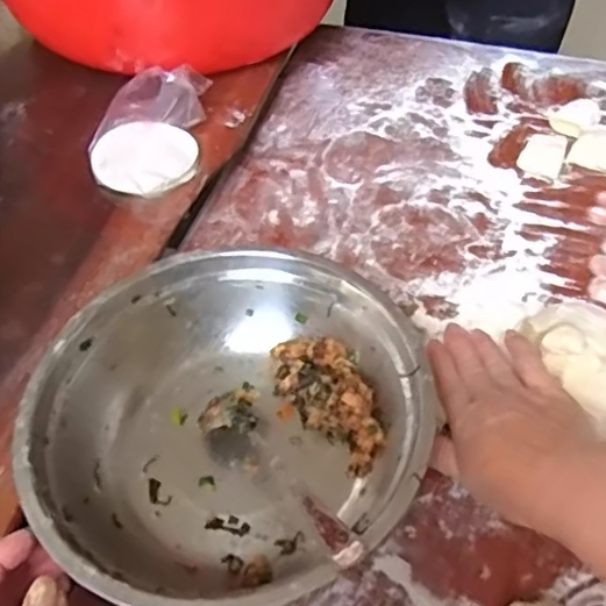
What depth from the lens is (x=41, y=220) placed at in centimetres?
55.5

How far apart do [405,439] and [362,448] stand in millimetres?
47

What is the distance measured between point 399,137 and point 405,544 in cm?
39.7

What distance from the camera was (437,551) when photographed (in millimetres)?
420

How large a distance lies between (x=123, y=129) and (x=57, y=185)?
73 millimetres

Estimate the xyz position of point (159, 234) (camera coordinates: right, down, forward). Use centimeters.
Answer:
(-11.2, -5.5, 54.5)

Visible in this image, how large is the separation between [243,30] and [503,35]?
350 millimetres

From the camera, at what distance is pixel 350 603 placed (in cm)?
40.4

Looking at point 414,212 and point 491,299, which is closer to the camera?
point 491,299

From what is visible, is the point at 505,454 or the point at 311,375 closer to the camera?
the point at 505,454

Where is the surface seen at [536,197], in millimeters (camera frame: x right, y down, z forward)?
(213, -97, 606)

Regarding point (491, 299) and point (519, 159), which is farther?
point (519, 159)

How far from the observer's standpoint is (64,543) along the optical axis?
0.368 metres

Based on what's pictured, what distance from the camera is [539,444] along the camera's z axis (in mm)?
379

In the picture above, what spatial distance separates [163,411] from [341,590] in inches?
6.68

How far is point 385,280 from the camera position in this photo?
550mm

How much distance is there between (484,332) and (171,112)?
1.067ft

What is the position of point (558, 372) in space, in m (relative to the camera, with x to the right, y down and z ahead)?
(0.169, 0.046, 0.445)

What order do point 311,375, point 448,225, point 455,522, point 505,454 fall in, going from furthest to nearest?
point 448,225, point 311,375, point 455,522, point 505,454

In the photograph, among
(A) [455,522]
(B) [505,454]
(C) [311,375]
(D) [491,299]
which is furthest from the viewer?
(D) [491,299]

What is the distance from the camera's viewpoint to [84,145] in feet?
1.990

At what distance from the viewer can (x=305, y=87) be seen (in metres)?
0.728

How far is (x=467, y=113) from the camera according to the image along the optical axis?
2.255 feet
